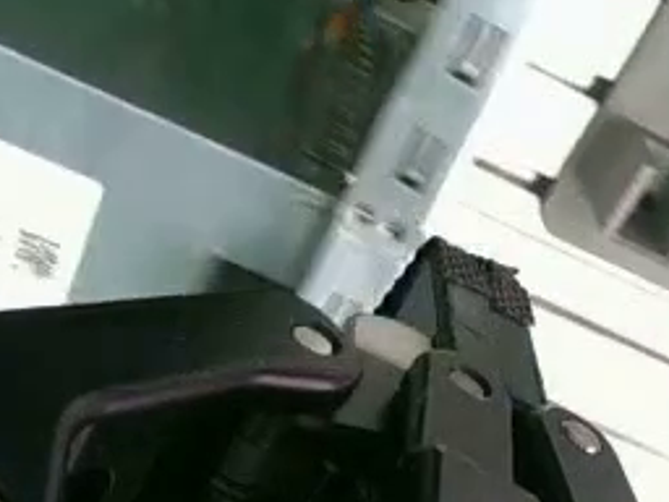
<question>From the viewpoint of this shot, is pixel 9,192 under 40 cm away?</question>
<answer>Yes.</answer>
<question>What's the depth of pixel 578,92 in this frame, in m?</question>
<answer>0.356 m.</answer>
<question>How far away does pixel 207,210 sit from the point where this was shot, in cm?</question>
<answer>21.4 cm.</answer>
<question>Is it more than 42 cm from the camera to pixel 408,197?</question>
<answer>No.</answer>
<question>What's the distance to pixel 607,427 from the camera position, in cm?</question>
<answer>41.4 cm.</answer>
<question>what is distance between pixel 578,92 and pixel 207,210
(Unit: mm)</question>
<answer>184 mm.</answer>
